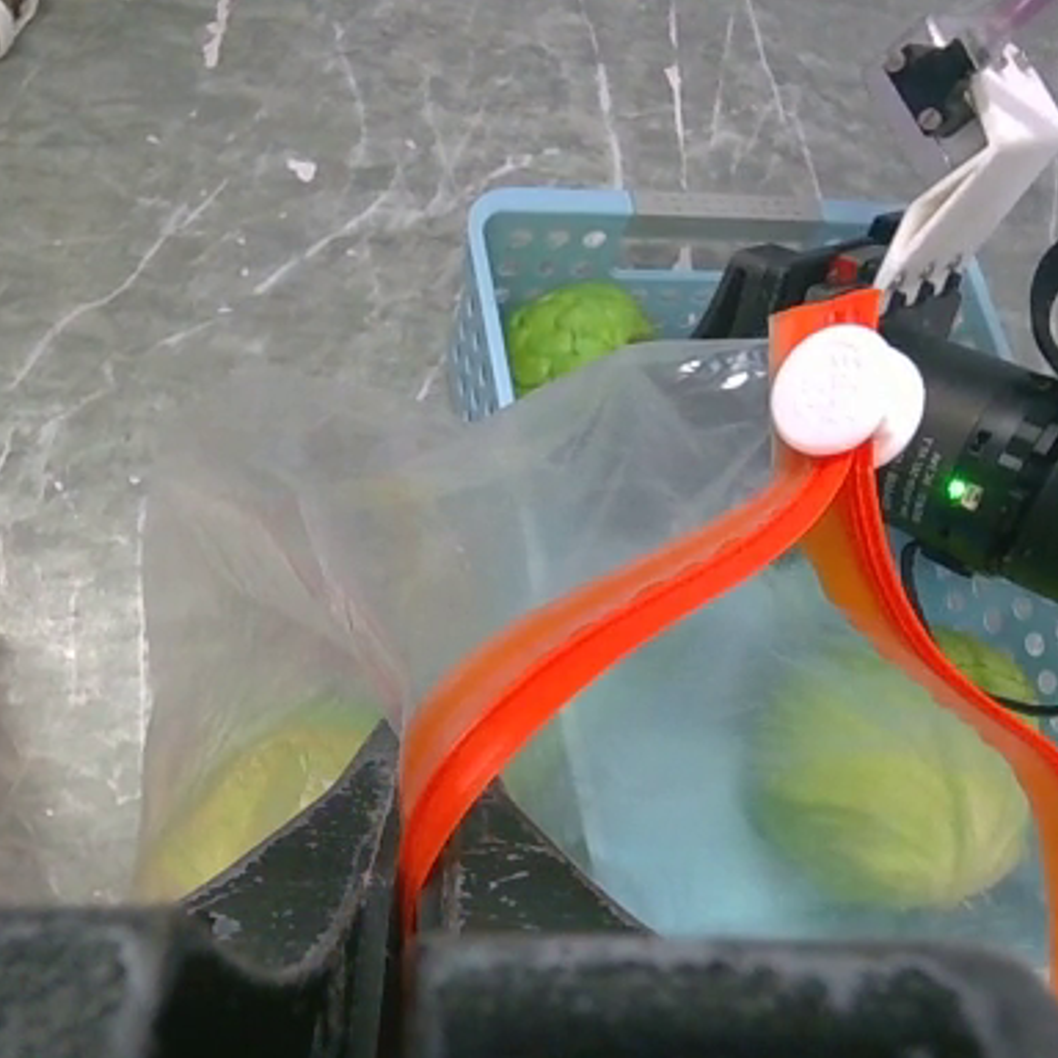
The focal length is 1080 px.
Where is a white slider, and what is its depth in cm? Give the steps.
Location: (847, 389)
Edges: (774, 383), (925, 402)
Span in pixels = √((925 - 774)² + (402 - 383)²) = 152 px
Real span ≈ 1.8 cm
Distance from the camera = focal length × real span / span in pixels = 1080 × 1.8 / 152 = 12.8 cm
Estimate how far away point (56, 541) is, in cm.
38.2
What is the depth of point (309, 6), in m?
0.499
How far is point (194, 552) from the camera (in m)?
0.391
